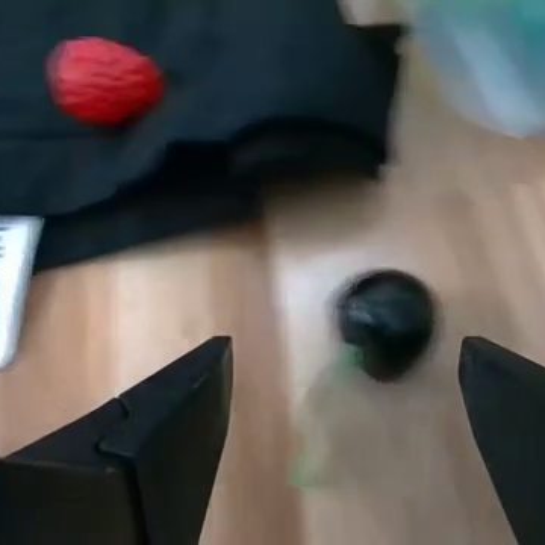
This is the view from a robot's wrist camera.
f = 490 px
If a printed copy of the photo were rotated by 180 degrees once, where would the red berry at (103, 79) be, right or left? -> Right
Rejecting the object shown lower in the frame, which of the small dark berry at (386, 318) or the red berry at (103, 79) would be chosen? -> The red berry
If a wiper moved rightward across the whole photo, which would it pass later, the small dark berry at (386, 318) or the red berry at (103, 79)? -> The small dark berry
